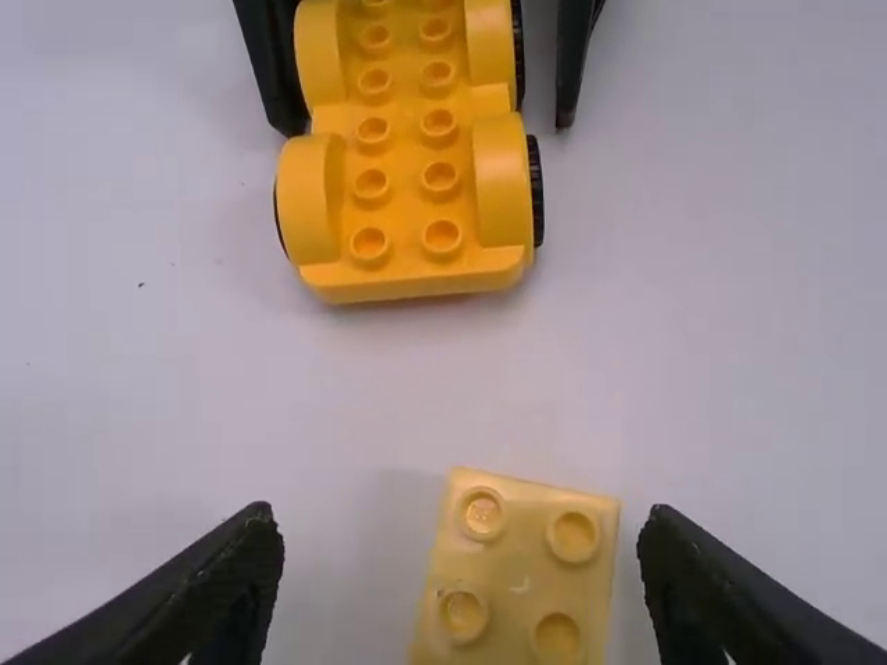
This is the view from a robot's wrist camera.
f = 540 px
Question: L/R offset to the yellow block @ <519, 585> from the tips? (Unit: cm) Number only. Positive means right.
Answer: 1.0

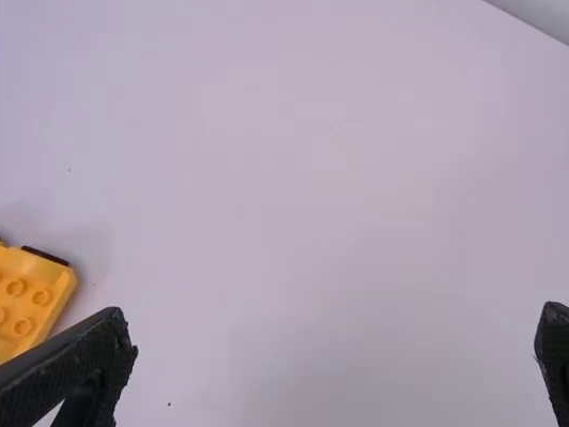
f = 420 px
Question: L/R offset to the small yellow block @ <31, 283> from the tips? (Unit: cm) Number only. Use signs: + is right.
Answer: -16.8

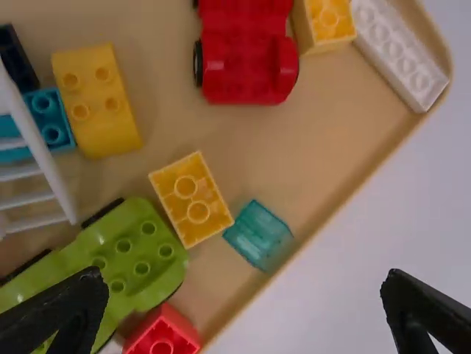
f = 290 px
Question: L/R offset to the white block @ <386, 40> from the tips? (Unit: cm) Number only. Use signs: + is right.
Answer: 10.4

